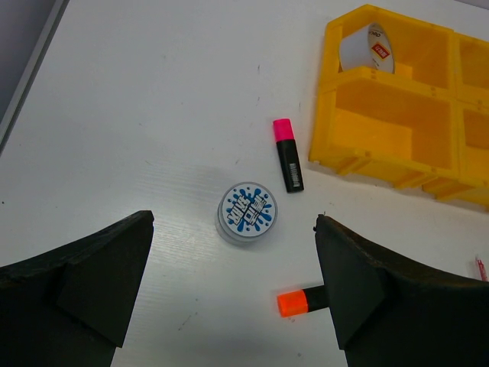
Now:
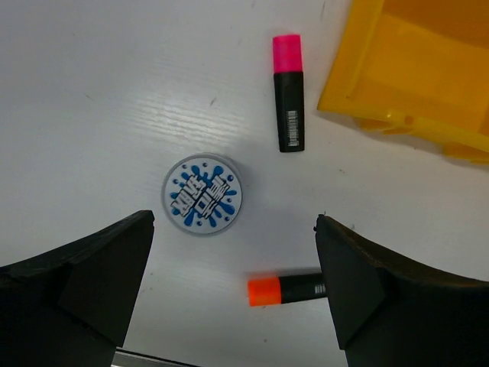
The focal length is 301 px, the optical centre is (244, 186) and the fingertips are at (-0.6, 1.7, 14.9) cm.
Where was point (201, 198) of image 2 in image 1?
[247, 211]
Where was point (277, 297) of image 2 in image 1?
[304, 305]
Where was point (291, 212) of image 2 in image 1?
[302, 236]
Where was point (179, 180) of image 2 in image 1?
[231, 199]
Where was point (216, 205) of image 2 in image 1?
[258, 215]
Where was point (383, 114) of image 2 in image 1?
[352, 153]
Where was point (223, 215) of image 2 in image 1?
[264, 221]
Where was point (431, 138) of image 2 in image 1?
[384, 176]
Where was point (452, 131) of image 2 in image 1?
[394, 159]
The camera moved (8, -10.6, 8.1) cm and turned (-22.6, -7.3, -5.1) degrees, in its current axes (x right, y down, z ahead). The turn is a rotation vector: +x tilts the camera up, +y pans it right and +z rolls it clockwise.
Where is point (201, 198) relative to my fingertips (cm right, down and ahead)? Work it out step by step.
In image 1: (247, 211)
Lens distortion: small
Corrected for the turn = (247, 211) rotated by (22.6, 7.3, 5.1) degrees = (290, 91)
Shift in y = 91 - 198 = -107 px
Pixels from centre = 91 - 186 = -95 px
Depth = (focal length × move down - pixels from centre × move ahead) / shift = (301 × (-10.6) - (-95) × 8.1) / (-107) = (-3190.6 - (-769.5)) / (-107) = -2421.1 / (-107) = 22.6 cm
Right of the camera = (x - centre x) × depth / focal length = (201 - 244) × 22.6 / 301 = -3.2 cm
Down from the camera = (y - centre y) × depth / focal length = (198 - 186) × 22.6 / 301 = 0.9 cm
Offset = (right, down, depth) - fingertips = (-3.2, 0.9, 22.6) - (-0.6, 1.7, 14.9) = (-2.6, -0.8, 7.7) cm
Would closing now pinch that exact spot? no
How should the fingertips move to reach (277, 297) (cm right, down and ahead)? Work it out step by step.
In image 1: (304, 305)
Lens distortion: small
Corrected for the turn = (304, 305) rotated by (22.6, 7.3, 5.1) degrees = (334, 188)
Shift in y = 188 - 297 = -109 px
Pixels from centre = 188 - 186 = 2 px
Depth = (focal length × move down - pixels from centre × move ahead) / shift = (301 × (-10.6) - 2 × 8.1) / (-109) = (-3190.6 - 16.2) / (-109) = -3206.8 / (-109) = 29.4 cm
Right of the camera = (x - centre x) × depth / focal length = (277 - 244) × 29.4 / 301 = 3.2 cm
Down from the camera = (y - centre y) × depth / focal length = (297 - 186) × 29.4 / 301 = 10.8 cm
Offset = (right, down, depth) - fingertips = (3.2, 10.8, 29.4) - (-0.6, 1.7, 14.9) = (3.8, 9.1, 14.5) cm
Would closing now pinch that exact spot? no
